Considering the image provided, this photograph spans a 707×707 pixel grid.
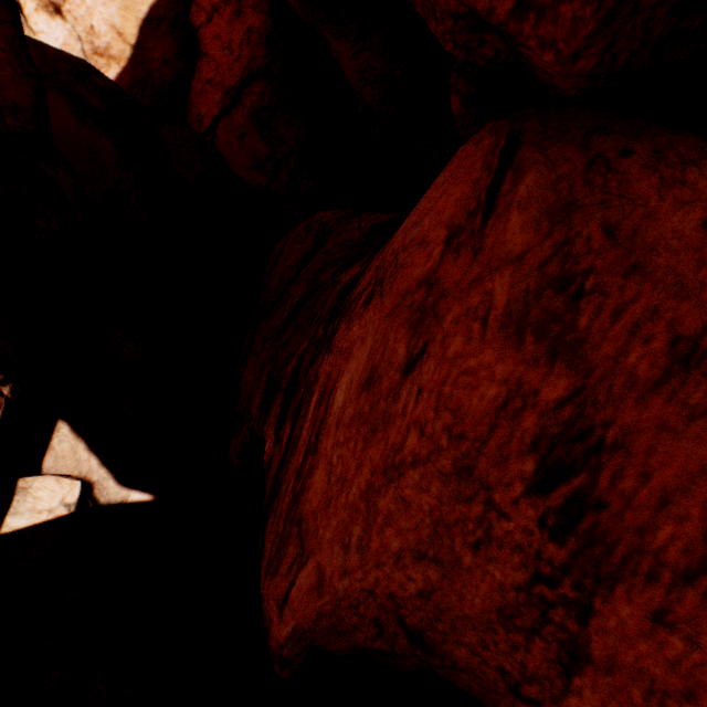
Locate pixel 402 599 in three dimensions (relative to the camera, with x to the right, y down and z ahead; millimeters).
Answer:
(359, 1793, 2578)

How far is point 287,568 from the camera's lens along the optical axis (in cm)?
304

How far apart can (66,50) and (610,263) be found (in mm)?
21196

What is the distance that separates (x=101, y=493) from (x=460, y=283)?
5556 millimetres

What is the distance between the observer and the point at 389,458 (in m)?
2.62

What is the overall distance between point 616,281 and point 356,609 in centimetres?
296

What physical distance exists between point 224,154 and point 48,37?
7728 millimetres

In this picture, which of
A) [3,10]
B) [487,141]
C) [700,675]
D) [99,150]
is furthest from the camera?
[99,150]

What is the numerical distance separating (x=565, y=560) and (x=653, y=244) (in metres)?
1.88

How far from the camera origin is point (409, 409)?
263 centimetres

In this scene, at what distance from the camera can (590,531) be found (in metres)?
1.90

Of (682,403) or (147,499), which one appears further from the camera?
(147,499)

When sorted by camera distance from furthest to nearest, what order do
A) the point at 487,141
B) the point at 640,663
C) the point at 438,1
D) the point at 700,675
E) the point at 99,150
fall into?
the point at 99,150 → the point at 487,141 → the point at 438,1 → the point at 640,663 → the point at 700,675

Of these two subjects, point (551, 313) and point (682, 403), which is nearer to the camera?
point (682, 403)

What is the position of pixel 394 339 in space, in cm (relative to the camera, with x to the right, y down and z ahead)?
(34, -11, 289)

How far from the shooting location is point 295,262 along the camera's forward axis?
22.2 feet

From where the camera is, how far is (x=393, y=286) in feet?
10.3

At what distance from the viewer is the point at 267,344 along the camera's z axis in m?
5.67

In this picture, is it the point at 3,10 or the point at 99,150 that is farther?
the point at 99,150

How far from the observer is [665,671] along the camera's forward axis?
1.67 meters

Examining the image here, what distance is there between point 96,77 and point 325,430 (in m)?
9.00

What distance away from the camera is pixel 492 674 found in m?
2.25

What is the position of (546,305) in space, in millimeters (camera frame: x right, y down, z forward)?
(1233, -307, 2262)
